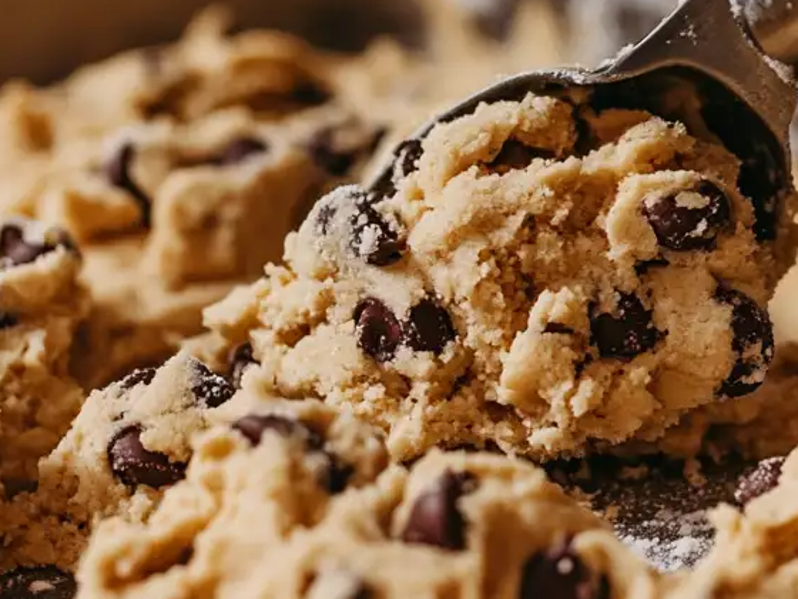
Input: How far does the cookie dough at x=527, y=285 lie from the point of view of this shot? [meters] No need to be exact.
Output: approximately 0.42 meters
Input: Measure longest side of the cookie dough at x=527, y=285. [meters] No need to be exact.
Output: approximately 0.07 meters
